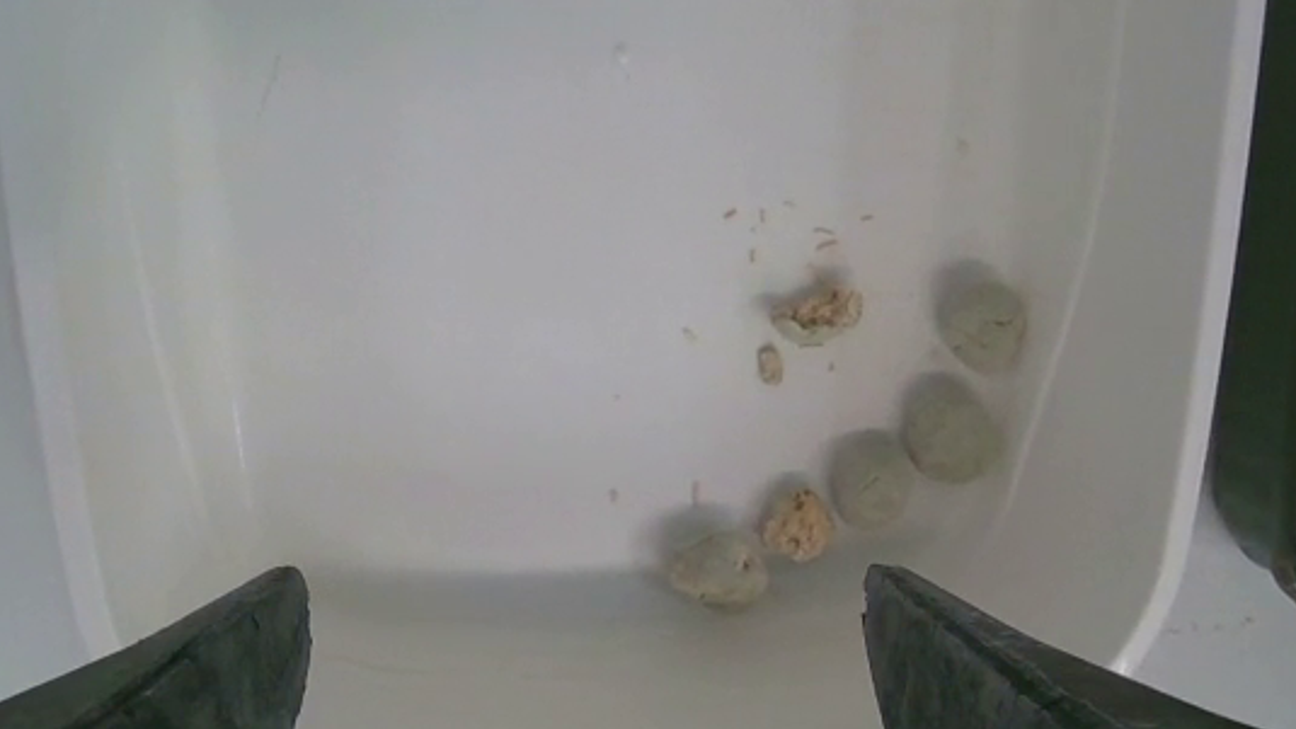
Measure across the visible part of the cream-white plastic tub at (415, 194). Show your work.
Real size ≈ 32.5 cm
Edge pixels: (32, 360), (1214, 360)
Size in pixels = 1214 - 32 = 1182 px
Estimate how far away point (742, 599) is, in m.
0.34
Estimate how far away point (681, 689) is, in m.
0.34
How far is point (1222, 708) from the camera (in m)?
0.41
